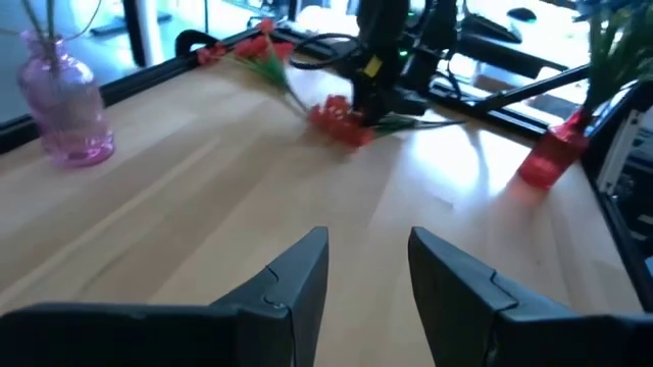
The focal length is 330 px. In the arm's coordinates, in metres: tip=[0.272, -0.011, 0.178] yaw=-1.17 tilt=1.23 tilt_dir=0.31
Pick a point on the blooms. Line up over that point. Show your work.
Blooms: pixel (342, 120)
Going straight down, the gripper lands: below the image
Offset right in the image ≈ 0.050 m
Offset up in the image ≈ 0.383 m
Image right, in the arm's axes = (cos(yaw), sin(yaw)) = (cos(-1.17), sin(-1.17)) = (0.390, -0.921)
Image up, in the arm's axes = (-sin(yaw), cos(yaw)) = (0.921, 0.390)
Move = offset right · image right + offset up · image up = 0.050 · (0.390, -0.921) + 0.383 · (0.921, 0.390) = (0.372, 0.103) m
Target = tip + move = (0.272, -0.011) + (0.372, 0.103) = (0.644, 0.092) m
Distance to move = √(0.372² + 0.103²) = 0.386 m
Lined up already (within 0.02 m)? 0.386 ≥ 0.02, so no
